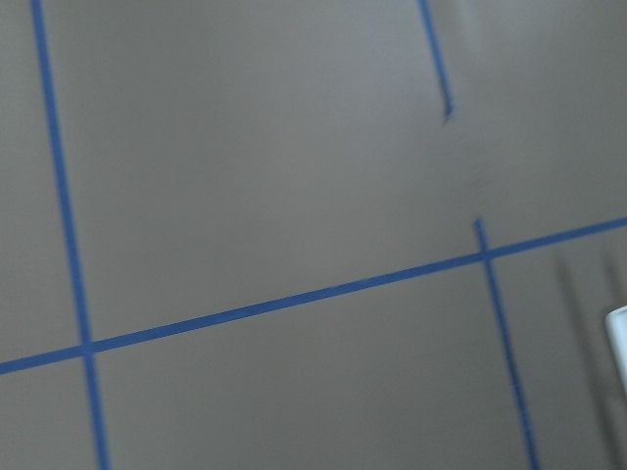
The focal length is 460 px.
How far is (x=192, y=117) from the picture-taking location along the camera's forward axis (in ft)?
1.487

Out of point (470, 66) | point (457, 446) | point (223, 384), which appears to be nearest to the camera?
point (223, 384)

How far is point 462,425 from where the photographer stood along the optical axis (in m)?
0.459

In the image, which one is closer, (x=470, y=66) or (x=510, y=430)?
(x=510, y=430)

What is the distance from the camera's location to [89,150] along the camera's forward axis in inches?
17.07

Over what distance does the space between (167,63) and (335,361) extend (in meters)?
0.341

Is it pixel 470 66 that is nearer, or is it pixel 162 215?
pixel 162 215

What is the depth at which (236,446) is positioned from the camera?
0.422 metres

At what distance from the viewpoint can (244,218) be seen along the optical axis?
449mm

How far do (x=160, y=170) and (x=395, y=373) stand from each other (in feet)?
1.002

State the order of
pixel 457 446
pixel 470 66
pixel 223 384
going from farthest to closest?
pixel 470 66 → pixel 457 446 → pixel 223 384

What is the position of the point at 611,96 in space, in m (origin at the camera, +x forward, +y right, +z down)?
(0.538, 0.353, -0.168)

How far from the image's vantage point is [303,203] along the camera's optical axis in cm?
46.1

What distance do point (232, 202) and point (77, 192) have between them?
14.3cm

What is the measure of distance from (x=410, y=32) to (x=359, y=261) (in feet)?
0.861

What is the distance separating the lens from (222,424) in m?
0.422

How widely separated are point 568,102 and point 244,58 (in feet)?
1.222

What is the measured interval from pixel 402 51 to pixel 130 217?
33.5 centimetres

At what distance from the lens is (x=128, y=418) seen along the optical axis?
1.345ft

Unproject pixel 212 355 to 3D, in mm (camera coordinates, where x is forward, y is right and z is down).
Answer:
(428, -96, 111)

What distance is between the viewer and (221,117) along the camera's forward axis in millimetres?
458

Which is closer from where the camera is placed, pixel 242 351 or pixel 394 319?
pixel 242 351

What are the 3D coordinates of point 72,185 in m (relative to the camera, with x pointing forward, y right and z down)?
(0.427, -0.227, -0.049)
